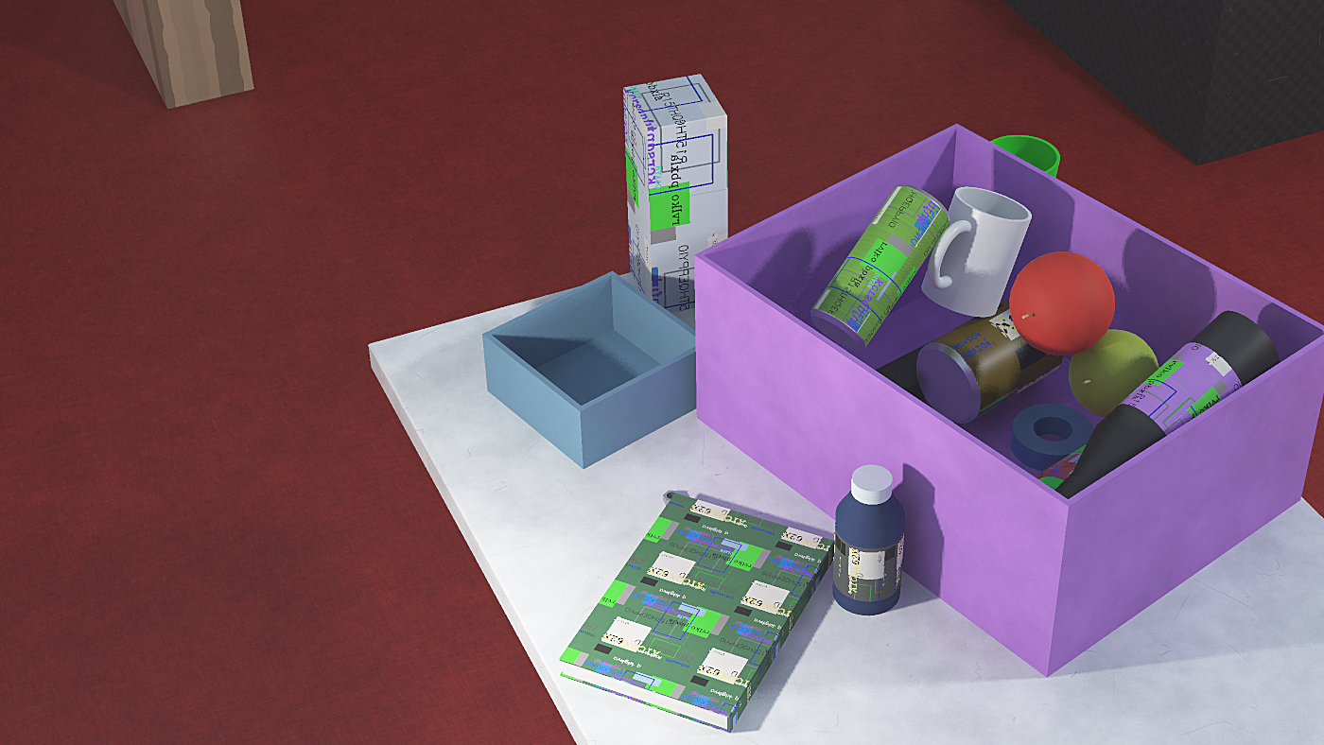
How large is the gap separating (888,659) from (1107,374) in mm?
288

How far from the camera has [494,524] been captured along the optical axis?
1.741m

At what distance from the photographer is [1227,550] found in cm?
169.7

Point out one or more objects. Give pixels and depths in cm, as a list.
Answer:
- can (879, 267): 171.9 cm
- book (699, 612): 163.3 cm

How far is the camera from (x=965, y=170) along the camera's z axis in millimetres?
1892

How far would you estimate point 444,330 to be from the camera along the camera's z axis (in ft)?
6.384

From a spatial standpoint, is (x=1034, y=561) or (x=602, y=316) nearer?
(x=1034, y=561)

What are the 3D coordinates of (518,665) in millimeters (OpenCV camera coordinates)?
(-172, 351, 2585)

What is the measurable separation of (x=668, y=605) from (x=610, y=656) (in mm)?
68

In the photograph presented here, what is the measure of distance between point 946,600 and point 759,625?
15.0 cm

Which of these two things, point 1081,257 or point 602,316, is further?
point 602,316

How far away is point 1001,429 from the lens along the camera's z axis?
5.957ft

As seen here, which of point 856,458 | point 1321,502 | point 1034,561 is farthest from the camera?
point 1321,502

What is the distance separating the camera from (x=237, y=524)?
9.161 ft

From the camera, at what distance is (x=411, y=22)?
3.818 m

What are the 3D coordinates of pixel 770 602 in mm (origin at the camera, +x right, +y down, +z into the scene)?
(82, 175, 1639)

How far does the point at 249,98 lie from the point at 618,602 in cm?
218.3

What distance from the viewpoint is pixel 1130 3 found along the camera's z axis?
3447mm
